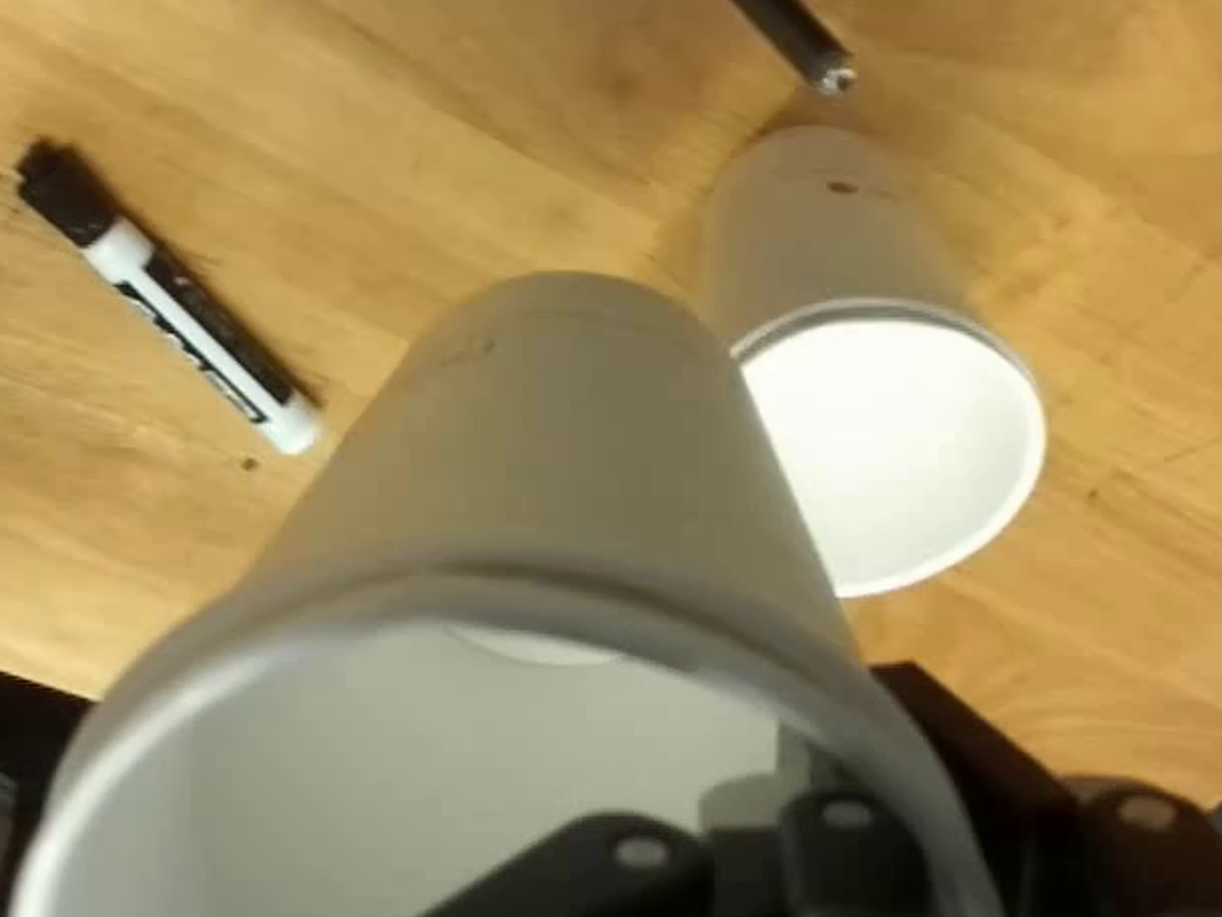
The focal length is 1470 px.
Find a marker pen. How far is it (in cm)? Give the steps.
Location: (179, 303)
Endpoints: (26, 150), (314, 438)
Size in pixels = √((314 − 26)² + (438 − 150)²) = 407 px
Physical size ≈ 11.9 cm
Distance = focal length × physical size / size in pixels = 1470 × 11.9 / 407 = 43.0 cm
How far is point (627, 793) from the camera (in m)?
0.210
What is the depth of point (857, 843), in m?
0.123
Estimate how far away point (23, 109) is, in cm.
41.1
